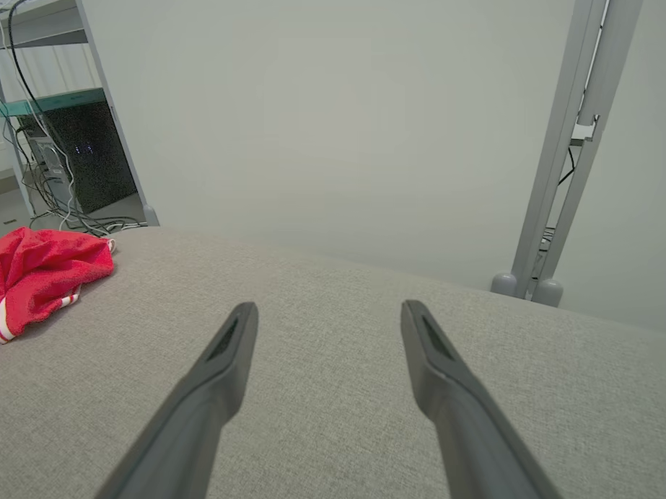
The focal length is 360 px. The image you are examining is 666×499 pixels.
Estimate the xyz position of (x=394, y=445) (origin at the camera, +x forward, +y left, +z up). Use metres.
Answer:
(0.213, -0.038, -0.123)

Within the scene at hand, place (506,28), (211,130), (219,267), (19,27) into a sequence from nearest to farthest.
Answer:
(219,267), (506,28), (211,130), (19,27)

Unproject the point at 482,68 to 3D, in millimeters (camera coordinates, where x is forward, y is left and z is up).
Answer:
(535, -214, 259)

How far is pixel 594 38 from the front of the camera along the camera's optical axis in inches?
18.40

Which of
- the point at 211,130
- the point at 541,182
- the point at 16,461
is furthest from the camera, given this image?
the point at 211,130

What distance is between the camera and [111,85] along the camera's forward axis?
89.9 centimetres

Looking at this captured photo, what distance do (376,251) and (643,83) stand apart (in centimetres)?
47.3

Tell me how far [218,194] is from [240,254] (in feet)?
1.54

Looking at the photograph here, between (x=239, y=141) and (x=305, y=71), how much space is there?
0.734ft

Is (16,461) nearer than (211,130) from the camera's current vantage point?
Yes

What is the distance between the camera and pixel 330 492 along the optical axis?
189 millimetres

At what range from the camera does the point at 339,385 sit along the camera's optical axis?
10.14 inches

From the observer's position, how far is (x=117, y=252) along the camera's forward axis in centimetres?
50.0

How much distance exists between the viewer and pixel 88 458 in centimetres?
21.4

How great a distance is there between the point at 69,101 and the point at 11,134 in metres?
0.27

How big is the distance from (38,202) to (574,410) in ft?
6.80

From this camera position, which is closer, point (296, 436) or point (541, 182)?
point (296, 436)

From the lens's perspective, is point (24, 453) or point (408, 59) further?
point (408, 59)

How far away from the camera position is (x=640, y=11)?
437mm

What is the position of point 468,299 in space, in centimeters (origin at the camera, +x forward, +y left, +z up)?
(37.0, -14.0, -5.2)

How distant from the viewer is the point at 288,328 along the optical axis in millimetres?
320

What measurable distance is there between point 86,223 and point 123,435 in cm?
158.7

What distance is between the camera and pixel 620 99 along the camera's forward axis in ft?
1.57
